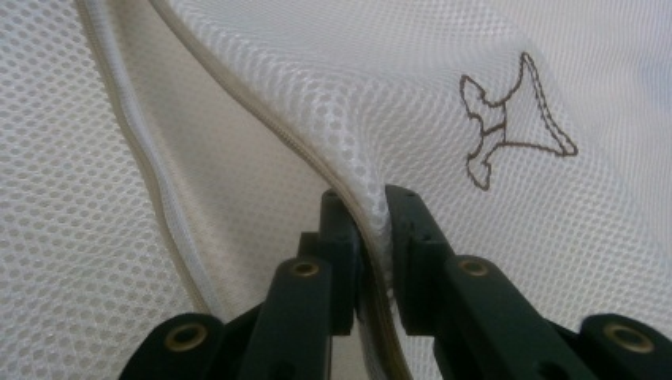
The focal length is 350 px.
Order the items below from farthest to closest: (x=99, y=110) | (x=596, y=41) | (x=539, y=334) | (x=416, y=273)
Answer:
(x=596, y=41), (x=99, y=110), (x=416, y=273), (x=539, y=334)

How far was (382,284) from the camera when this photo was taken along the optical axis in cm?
8.6

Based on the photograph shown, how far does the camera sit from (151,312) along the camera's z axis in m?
0.10

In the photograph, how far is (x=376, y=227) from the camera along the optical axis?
89mm

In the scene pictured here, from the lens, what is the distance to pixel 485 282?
0.210ft

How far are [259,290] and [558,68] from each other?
238 mm

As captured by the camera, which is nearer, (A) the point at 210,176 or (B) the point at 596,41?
(A) the point at 210,176

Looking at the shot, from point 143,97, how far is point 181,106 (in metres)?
0.01

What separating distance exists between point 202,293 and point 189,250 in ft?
0.05

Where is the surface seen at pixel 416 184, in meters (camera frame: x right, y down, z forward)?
(0.040, -0.003, 0.170)

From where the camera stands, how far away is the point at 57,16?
11.8cm

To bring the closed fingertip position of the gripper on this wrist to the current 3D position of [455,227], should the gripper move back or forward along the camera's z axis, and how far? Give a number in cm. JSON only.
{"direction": "forward", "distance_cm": 5.4}

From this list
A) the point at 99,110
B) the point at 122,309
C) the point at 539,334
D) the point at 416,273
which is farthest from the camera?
the point at 99,110

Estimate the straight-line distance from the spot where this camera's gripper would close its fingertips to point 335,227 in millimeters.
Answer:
31

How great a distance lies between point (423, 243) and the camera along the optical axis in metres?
0.07

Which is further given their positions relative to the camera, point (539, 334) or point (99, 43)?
point (99, 43)

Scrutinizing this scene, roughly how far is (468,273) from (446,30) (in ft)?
0.61

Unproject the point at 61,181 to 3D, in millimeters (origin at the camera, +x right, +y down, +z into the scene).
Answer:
(-80, -2, 100)

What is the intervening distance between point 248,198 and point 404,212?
6.7 centimetres

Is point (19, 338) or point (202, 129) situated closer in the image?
point (19, 338)

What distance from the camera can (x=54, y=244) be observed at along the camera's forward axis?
96mm

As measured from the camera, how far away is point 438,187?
17.3 cm

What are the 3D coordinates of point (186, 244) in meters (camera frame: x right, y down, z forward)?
(-0.050, 0.018, 0.115)

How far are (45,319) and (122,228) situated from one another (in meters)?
0.03

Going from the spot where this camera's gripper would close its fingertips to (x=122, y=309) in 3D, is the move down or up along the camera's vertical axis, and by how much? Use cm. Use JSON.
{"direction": "down", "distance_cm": 2.7}

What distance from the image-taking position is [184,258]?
0.370 feet

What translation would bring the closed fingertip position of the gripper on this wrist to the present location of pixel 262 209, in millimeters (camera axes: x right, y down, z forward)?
(-36, 1, 17)
